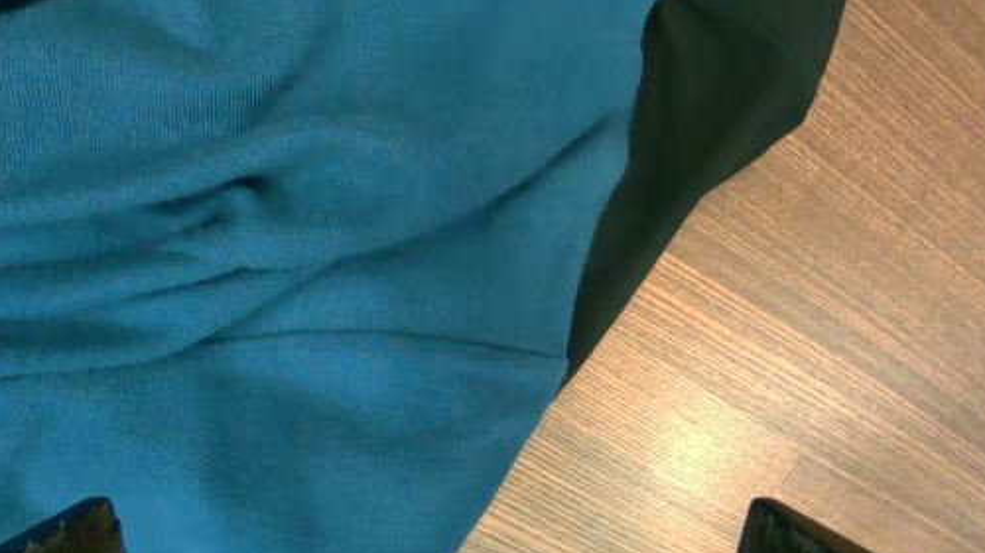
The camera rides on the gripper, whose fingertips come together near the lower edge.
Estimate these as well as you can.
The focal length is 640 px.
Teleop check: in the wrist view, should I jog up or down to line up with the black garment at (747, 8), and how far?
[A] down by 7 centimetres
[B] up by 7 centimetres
B
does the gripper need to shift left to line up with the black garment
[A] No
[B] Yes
A
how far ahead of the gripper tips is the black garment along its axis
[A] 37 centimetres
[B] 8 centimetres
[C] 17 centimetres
C
